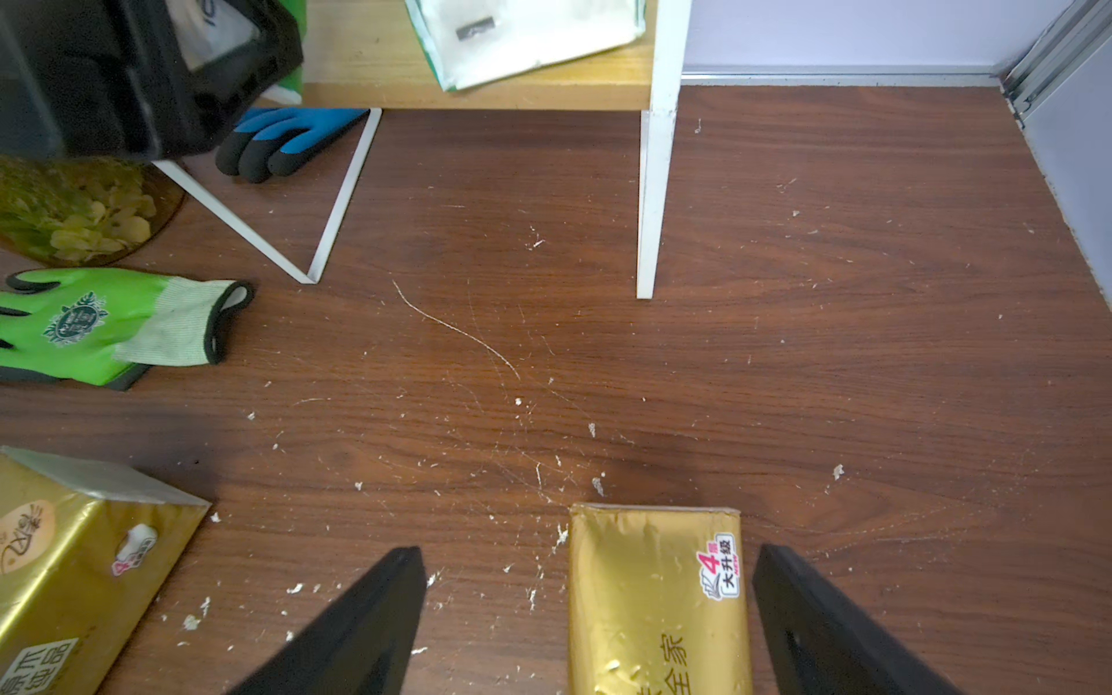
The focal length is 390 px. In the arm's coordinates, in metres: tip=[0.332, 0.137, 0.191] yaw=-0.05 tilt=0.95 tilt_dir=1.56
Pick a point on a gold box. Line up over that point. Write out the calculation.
Gold box: pixel (658, 638)
Where the gripper would land: (594, 573)
Error right in the picture ≈ 0.026 m
Error up in the picture ≈ -0.023 m
Picture right, in the arm's axes = (cos(yaw), sin(yaw)) = (cos(-0.05), sin(-0.05)) = (0.999, -0.050)
Picture up, in the arm's axes = (-sin(yaw), cos(yaw)) = (0.050, 0.999)
Move = error right × picture right + error up × picture up = 0.026 × (0.999, -0.050) + (-0.023) × (0.050, 0.999) = (0.025, -0.024) m
New position = tip + move = (0.332, 0.137) + (0.025, -0.024) = (0.357, 0.113) m
Distance to move = √(0.025² + (-0.024)²) = 0.035 m
Lined up before the move (within 0.02 m)? 0.035 ≥ 0.02, so no
